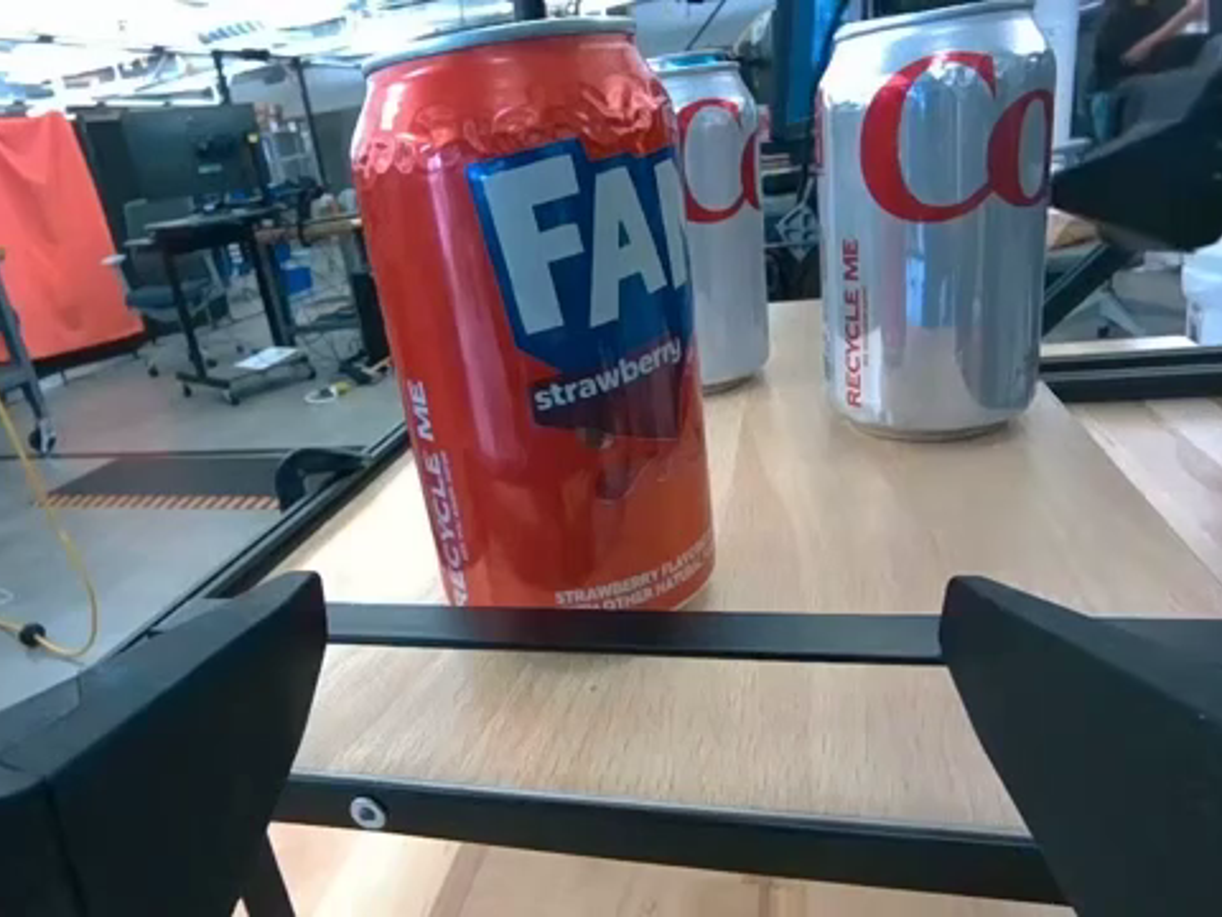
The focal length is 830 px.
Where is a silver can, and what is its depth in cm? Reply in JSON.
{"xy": [938, 85], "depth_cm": 24.5}
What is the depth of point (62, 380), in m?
5.45
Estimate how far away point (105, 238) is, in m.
5.30
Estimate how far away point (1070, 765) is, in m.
0.08
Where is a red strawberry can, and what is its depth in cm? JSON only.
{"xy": [512, 143], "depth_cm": 16.5}
